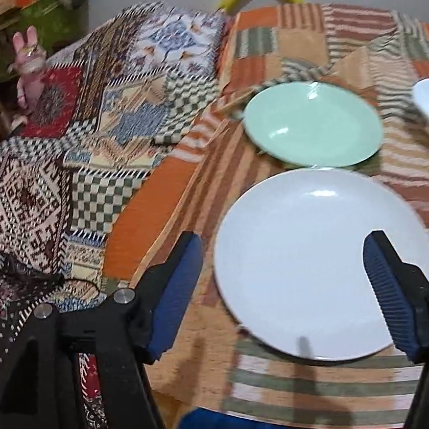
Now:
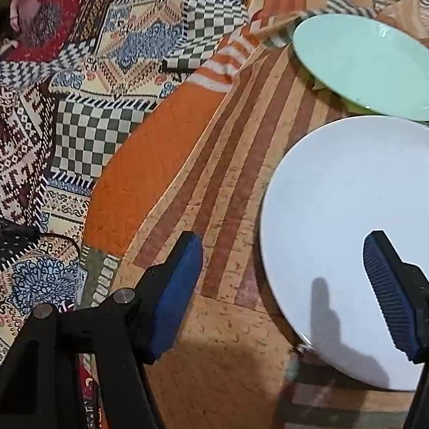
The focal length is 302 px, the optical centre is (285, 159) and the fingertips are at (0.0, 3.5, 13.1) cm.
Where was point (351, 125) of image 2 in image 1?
[282, 179]
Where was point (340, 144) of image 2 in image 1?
[274, 194]
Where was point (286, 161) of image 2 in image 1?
[233, 210]
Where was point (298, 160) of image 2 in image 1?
[243, 208]
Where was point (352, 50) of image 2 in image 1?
[294, 114]
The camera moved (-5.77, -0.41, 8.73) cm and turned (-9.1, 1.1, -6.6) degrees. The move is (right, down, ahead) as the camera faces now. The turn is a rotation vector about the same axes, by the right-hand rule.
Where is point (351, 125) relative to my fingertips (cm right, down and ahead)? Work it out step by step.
Match in image 1: (282, 179)
Lens distortion: small
Corrected for the turn = (282, 179) rotated by (9.1, -1.1, 6.6) degrees = (277, 130)
Shift in x = 277 − 351 = -74 px
Pixels from centre = 277 − 285 = -8 px
Depth = (focal length × move right − pixels from centre × move ahead) ÷ shift = (302 × (-5.77) − (-8) × 8.73) ÷ (-74) = (-1742.54 − (-69.84)) ÷ (-74) = -1672.7 ÷ (-74) = 22.6 cm
Right of the camera ≈ 5.1 cm
Down from the camera ≈ -2.6 cm
Offset = (right, down, depth) − fingertips = (5.1, -2.6, 22.6) − (0.0, 3.5, 13.1) = (5.1, -6.1, 9.5) cm
Is that point where the fingertips would close? no
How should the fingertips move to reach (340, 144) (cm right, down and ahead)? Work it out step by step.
Match in image 1: (274, 194)
Lens distortion: small
Corrected for the turn = (274, 194) rotated by (9.1, -1.1, 6.6) degrees = (267, 144)
Shift in x = 267 − 340 = -73 px
Pixels from centre = 267 − 285 = -18 px
Depth = (focal length × move right − pixels from centre × move ahead) ÷ shift = (302 × (-5.77) − (-18) × 8.73) ÷ (-73) = (-1742.54 − (-157.14)) ÷ (-73) = -1585.4 ÷ (-73) = 21.7 cm
Right of the camera = (x − centre x) × depth ÷ focal length = (340 − 285) × 21.7 ÷ 302 = 4.0 cm
Down from the camera = (y − centre y) × depth ÷ focal length = (144 − 159) × 21.7 ÷ 302 = -1.1 cm
Offset = (right, down, depth) − fingertips = (4.0, -1.1, 21.7) − (0.0, 3.5, 13.1) = (4.0, -4.6, 8.6) cm
Is that point where the fingertips would close? no
